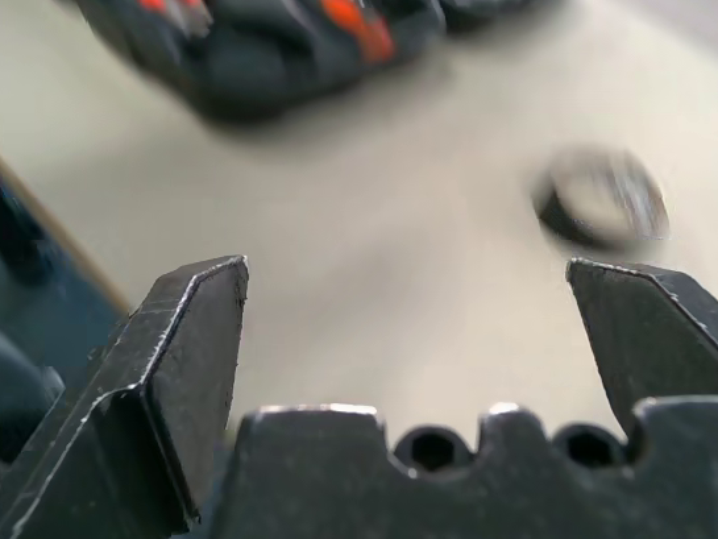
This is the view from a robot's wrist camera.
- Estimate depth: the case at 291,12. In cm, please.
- 21.9 centimetres or so.
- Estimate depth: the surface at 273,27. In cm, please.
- 21.8 centimetres or so.
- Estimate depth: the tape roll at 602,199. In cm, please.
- 21.6 centimetres or so.
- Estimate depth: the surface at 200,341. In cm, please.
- 7.5 centimetres or so.
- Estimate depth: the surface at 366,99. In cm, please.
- 23.3 centimetres or so.
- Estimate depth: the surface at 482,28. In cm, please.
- 28.3 centimetres or so.
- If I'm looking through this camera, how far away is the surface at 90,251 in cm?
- Roughly 17.8 centimetres.
